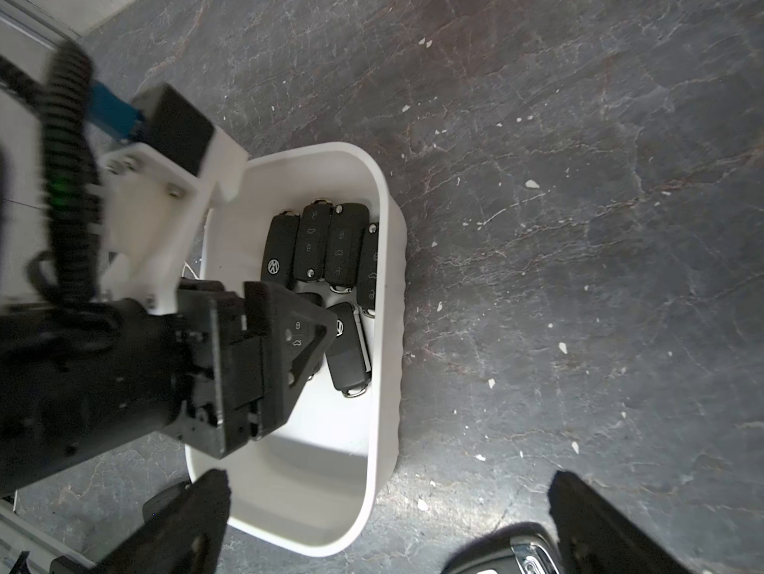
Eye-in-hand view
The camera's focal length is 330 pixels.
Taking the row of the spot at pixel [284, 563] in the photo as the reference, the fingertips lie above it.
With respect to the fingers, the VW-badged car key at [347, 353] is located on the left.
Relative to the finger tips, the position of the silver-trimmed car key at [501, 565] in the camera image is lower.
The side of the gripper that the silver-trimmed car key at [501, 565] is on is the right.
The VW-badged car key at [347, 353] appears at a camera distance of 253 millimetres.
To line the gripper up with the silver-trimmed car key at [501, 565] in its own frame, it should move 65 millimetres right and 140 millimetres down.
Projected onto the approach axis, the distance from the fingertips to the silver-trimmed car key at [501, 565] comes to 50 millimetres.
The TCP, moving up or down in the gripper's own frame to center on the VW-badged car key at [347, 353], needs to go 62 millimetres down.
